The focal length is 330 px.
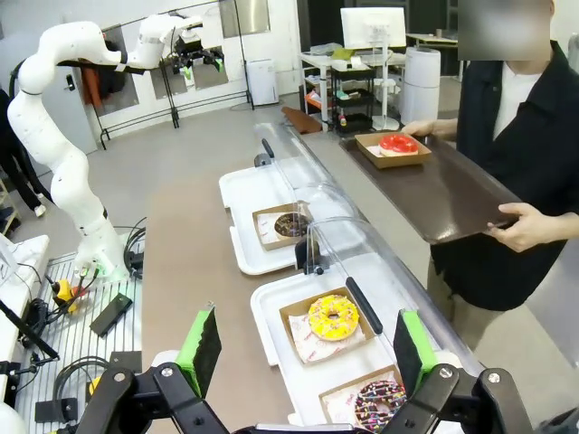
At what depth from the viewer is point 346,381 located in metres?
0.511

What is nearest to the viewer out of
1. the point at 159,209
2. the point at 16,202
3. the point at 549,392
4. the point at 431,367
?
the point at 431,367

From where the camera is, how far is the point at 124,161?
3355 mm

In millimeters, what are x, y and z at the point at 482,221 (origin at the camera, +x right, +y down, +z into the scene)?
(325, -4, 491)

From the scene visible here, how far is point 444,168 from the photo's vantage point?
0.652 meters

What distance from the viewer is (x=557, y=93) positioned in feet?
1.286

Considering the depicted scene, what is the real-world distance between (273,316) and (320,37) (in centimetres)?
402.3

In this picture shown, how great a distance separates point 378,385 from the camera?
1.530 ft

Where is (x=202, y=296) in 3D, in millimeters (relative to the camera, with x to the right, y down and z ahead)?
(-190, 157, 696)

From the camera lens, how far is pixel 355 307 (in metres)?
0.600

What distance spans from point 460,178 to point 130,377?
0.673m

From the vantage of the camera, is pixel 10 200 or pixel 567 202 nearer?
pixel 567 202

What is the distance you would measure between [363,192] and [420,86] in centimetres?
137.0

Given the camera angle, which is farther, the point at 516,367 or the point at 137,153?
the point at 137,153

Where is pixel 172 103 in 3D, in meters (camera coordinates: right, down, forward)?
(-1.528, -1.579, 3.953)

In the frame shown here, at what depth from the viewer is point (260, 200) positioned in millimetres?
935

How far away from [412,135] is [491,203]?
1.031 ft

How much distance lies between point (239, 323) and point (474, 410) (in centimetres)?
59.1

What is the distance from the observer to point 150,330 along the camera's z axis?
0.633 metres

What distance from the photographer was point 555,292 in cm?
151.2

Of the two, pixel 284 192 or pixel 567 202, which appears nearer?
pixel 567 202

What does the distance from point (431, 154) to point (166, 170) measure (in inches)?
110.33

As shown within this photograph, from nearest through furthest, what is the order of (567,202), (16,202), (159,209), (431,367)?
(431,367) → (567,202) → (159,209) → (16,202)
